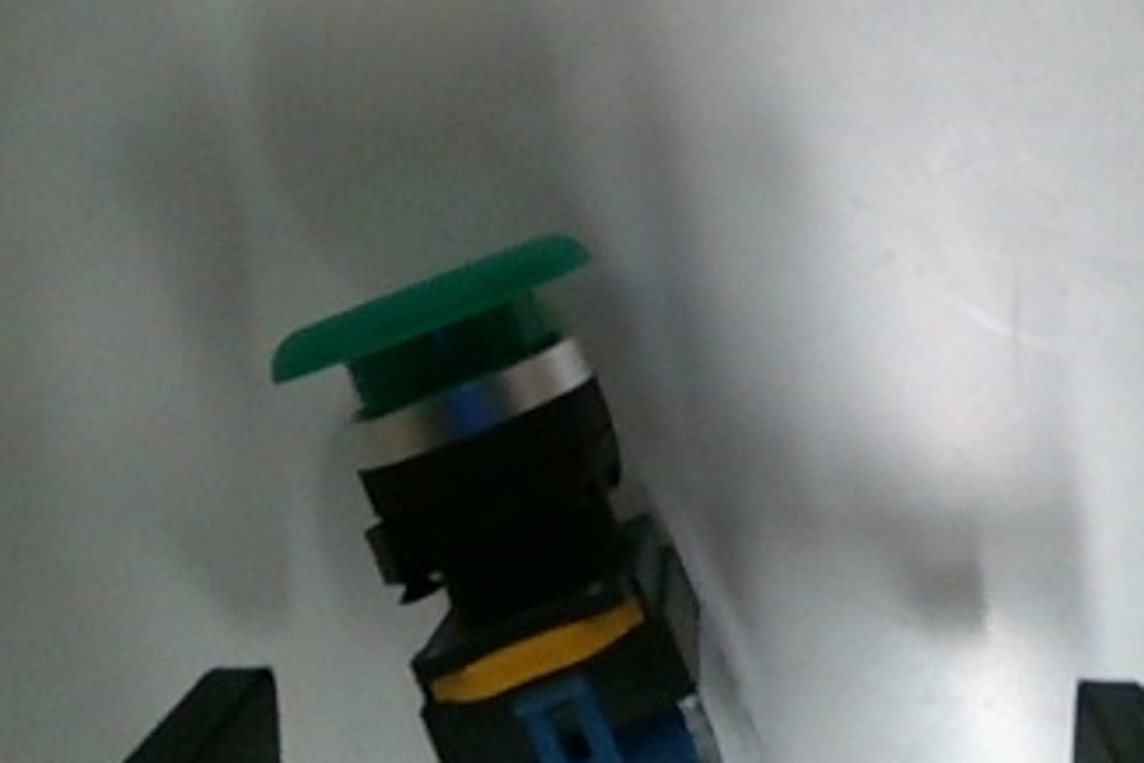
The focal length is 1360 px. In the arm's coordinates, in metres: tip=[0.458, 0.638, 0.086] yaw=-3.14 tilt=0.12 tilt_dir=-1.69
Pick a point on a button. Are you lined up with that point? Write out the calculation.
Button: pixel (505, 561)
Going straight down, the gripper lands at: (689, 711)
Error right in the picture ≈ -0.020 m
Error up in the picture ≈ 0.022 m
Picture right, in the arm's axes = (cos(yaw), sin(yaw)) = (cos(-3.14), sin(-3.14)) = (-1.000, -0.002)
Picture up, in the arm's axes = (-sin(yaw), cos(yaw)) = (0.002, -1.000)
Move = error right × picture right + error up × picture up = -0.020 × (-1.000, -0.002) + 0.022 × (0.002, -1.000) = (0.020, -0.022) m
New position = tip + move = (0.458, 0.638) + (0.020, -0.022) = (0.478, 0.616) m
Distance to move = √(0.020² + (-0.022)²) = 0.030 m
Lined up (within 0.02 m)? 0.030 ≥ 0.02, so no
